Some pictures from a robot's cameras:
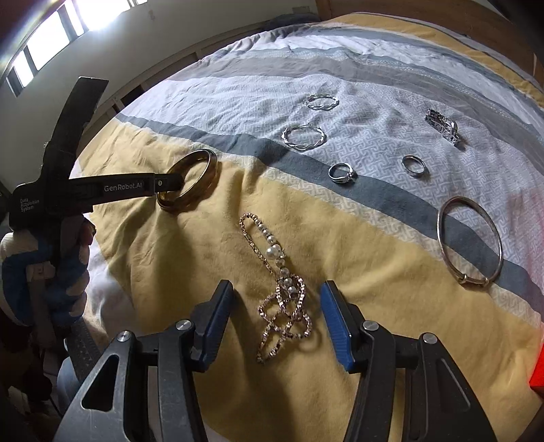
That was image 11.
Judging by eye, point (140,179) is 4.9 in from the camera.
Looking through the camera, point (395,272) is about 4.0 in away.
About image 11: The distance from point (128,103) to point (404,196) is 56.4 in.
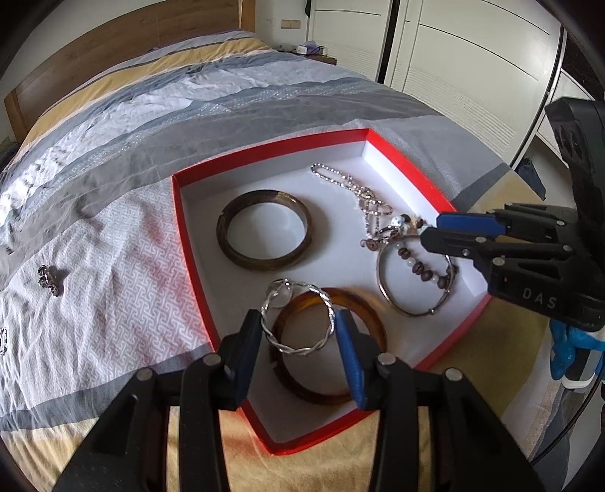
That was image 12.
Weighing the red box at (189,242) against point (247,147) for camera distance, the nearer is the red box at (189,242).
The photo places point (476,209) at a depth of 8.6 in.
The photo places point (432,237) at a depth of 5.5 in.
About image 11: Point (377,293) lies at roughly 3.9 in from the camera.
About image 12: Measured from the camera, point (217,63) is 26.1 in away.
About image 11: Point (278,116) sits 8.1 in from the camera.
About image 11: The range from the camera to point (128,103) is 33.5 in.
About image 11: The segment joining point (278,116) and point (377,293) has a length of 7.9 in.
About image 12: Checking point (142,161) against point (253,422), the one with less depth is point (253,422).
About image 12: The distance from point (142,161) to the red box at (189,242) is 7.9 in.
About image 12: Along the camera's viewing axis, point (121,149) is 10.5 in out.
